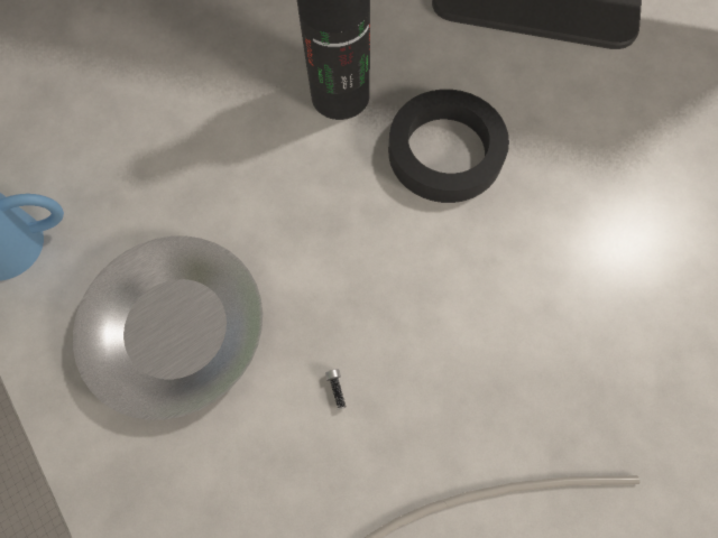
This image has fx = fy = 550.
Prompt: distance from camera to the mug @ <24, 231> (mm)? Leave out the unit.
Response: 475

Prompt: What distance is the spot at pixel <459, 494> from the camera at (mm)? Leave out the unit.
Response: 418

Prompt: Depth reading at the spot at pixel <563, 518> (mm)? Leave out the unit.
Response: 416

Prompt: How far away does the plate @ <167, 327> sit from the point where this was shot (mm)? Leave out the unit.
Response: 469

